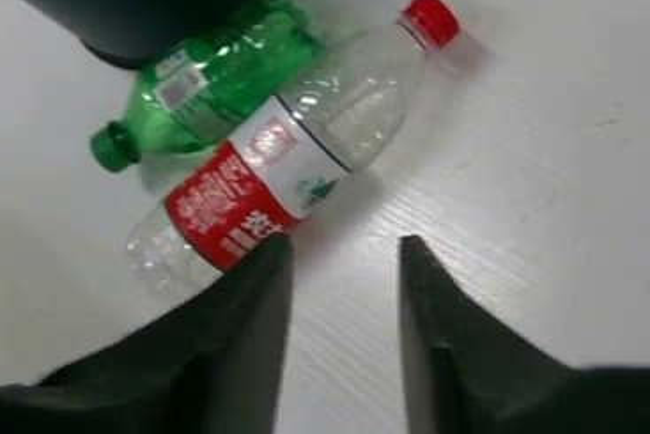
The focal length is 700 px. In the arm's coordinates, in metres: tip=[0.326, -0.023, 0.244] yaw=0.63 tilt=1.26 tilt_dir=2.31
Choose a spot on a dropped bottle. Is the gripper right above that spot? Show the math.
Dropped bottle: pixel (337, 114)
Where the gripper would land: (510, 355)
Error right in the image ≈ -0.077 m
Error up in the image ≈ 0.125 m
Image right, in the arm's axes = (cos(yaw), sin(yaw)) = (cos(0.63), sin(0.63)) = (0.808, 0.589)
Image up, in the arm's axes = (-sin(yaw), cos(yaw)) = (-0.589, 0.808)
Move = error right × image right + error up × image up = -0.077 × (0.808, 0.589) + 0.125 × (-0.589, 0.808) = (-0.136, 0.056) m
Goal = tip + move = (0.326, -0.023) + (-0.136, 0.056) = (0.190, 0.033) m
Distance to move = √((-0.136)² + 0.056²) = 0.147 m
Lined up (within 0.02 m)? 0.147 ≥ 0.02, so no
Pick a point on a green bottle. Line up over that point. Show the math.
Green bottle: pixel (190, 96)
Where the gripper would land: (510, 355)
Error right in the image ≈ -0.168 m
Error up in the image ≈ 0.148 m
Image right, in the arm's axes = (cos(yaw), sin(yaw)) = (cos(0.63), sin(0.63)) = (0.808, 0.589)
Image up, in the arm's axes = (-sin(yaw), cos(yaw)) = (-0.589, 0.808)
Move = error right × image right + error up × image up = -0.168 × (0.808, 0.589) + 0.148 × (-0.589, 0.808) = (-0.223, 0.021) m
Goal = tip + move = (0.326, -0.023) + (-0.223, 0.021) = (0.103, -0.002) m
Distance to move = √((-0.223)² + 0.021²) = 0.224 m
Lined up before moving (within 0.02 m)? 0.224 ≥ 0.02, so no
